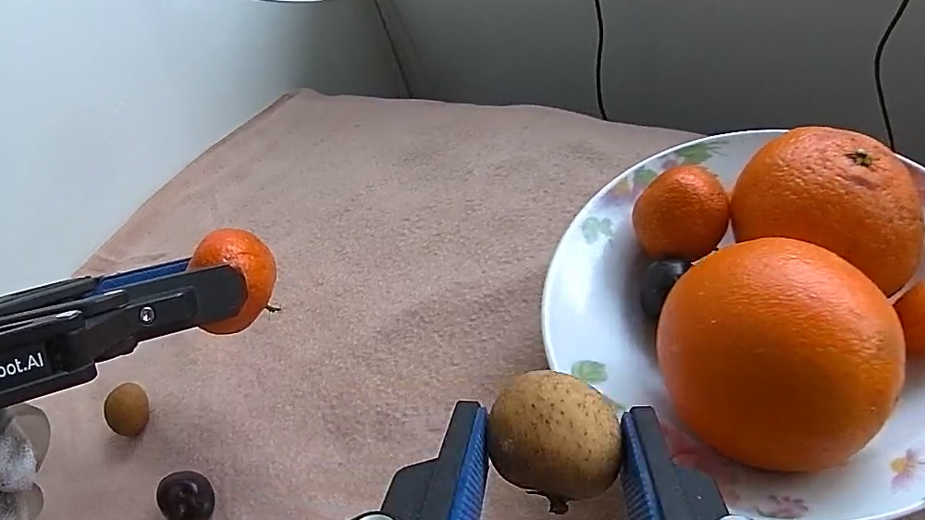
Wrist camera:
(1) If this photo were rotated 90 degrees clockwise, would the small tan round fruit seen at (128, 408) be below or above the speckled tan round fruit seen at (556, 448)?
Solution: above
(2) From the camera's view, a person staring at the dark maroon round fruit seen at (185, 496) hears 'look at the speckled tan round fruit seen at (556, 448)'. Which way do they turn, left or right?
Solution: right
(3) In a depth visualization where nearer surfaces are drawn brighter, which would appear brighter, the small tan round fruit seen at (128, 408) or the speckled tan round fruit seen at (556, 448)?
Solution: the speckled tan round fruit
